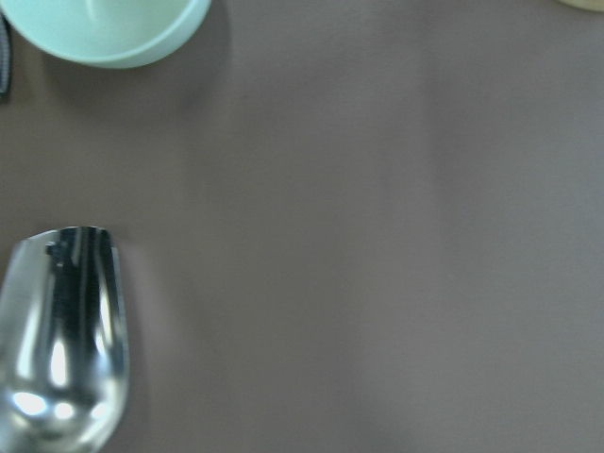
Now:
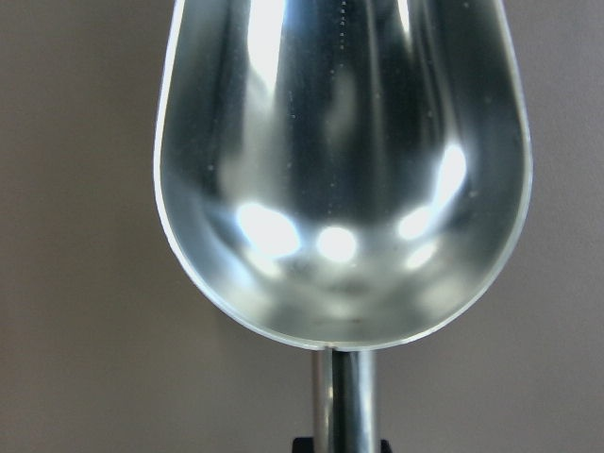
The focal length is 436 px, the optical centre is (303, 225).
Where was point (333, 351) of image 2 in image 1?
out of view
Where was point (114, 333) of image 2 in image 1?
out of view
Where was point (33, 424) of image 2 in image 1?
out of view
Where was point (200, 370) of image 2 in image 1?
out of view
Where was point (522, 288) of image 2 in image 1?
[158, 414]
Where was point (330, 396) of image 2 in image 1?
out of view
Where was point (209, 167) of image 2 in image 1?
out of view
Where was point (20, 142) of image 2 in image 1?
out of view
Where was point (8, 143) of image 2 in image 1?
out of view
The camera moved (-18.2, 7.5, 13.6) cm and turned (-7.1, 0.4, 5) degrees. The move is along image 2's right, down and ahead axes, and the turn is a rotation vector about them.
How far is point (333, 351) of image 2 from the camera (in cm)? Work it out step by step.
In image 1: out of view, so can't triangulate
Depth ≈ 11.0 cm
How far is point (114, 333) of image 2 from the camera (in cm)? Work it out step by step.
In image 1: out of view, so can't triangulate
Depth ≈ 19.5 cm
